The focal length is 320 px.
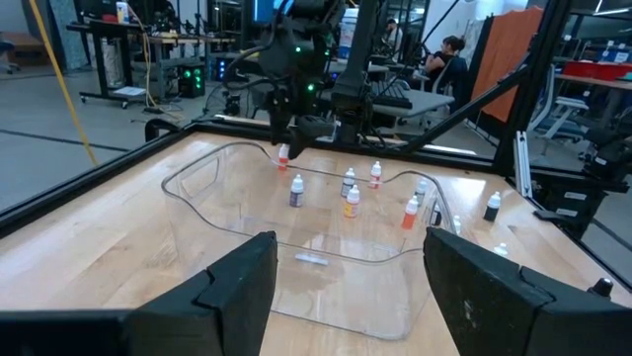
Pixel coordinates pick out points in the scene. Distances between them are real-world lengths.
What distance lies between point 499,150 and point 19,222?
0.838 metres

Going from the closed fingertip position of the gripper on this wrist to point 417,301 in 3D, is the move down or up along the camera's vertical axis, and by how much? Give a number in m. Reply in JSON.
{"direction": "down", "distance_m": 0.104}

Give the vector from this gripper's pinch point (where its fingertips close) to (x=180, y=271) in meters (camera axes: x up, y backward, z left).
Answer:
(-0.076, -0.226, 0.156)

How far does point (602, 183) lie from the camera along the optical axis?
73.3cm

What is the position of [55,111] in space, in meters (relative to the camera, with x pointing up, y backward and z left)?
(0.742, -3.335, 2.774)

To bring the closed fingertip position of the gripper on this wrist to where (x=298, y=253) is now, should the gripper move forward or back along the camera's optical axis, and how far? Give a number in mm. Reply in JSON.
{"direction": "forward", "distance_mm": 273}

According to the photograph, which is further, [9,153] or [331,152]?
[9,153]

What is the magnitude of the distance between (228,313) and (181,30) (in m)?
4.543

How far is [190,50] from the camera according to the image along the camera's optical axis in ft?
13.864

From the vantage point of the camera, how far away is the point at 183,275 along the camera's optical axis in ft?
1.083

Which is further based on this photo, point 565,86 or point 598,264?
point 565,86

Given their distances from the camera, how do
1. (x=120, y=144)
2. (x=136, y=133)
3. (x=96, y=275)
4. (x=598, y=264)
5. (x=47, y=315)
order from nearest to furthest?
(x=47, y=315)
(x=96, y=275)
(x=598, y=264)
(x=120, y=144)
(x=136, y=133)

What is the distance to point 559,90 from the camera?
379.9cm

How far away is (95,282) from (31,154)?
283.7 centimetres

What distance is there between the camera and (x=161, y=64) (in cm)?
355.6

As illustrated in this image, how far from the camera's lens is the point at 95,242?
361 millimetres

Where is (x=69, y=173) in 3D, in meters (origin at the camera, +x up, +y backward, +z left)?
(0.055, -2.175, 1.713)

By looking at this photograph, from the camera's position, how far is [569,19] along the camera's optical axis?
0.593 metres

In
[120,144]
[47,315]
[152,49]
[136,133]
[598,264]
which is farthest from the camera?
[152,49]

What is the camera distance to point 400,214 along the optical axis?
0.508 meters

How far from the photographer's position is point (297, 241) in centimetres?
40.8

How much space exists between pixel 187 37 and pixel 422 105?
340.0 cm

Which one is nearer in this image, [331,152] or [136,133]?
[331,152]

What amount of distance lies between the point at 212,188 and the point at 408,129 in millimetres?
694

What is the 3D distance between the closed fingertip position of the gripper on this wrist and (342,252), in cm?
30.0

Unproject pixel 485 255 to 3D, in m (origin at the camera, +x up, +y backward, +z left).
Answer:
(-0.019, -0.081, -0.042)

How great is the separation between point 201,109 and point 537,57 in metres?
3.677
